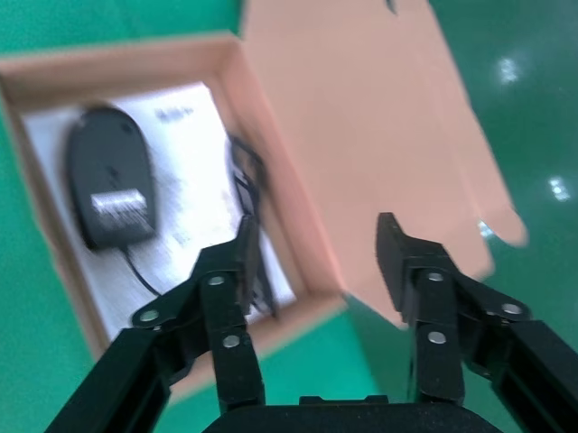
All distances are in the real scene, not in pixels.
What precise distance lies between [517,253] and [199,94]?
383mm

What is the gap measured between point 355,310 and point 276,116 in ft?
0.661

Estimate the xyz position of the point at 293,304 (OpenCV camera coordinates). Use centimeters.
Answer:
(0.4, 7.7, 34.2)

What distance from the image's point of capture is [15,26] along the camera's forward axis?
0.307m

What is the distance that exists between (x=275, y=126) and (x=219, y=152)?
0.202 ft

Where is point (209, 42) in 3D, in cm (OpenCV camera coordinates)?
(-6.3, -13.9, 31.6)

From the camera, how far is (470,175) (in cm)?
39.5

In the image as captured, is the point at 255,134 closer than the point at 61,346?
No

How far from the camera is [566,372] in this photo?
0.082m

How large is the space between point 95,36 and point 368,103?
24.3 centimetres

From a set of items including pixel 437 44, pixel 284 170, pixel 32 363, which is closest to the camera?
pixel 32 363

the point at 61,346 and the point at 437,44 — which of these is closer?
the point at 61,346

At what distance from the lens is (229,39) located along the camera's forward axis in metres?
0.323

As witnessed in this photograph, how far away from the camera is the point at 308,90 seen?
0.339 metres

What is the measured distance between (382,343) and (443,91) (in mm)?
263

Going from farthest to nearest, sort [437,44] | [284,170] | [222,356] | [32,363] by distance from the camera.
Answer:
[437,44] → [284,170] → [32,363] → [222,356]

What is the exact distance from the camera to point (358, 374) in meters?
0.375

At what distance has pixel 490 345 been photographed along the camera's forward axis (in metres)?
0.103

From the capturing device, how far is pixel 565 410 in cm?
7.9

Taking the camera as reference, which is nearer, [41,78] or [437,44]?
[41,78]

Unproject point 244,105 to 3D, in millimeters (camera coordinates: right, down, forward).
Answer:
(-39, -97, 343)

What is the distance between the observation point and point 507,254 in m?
0.440
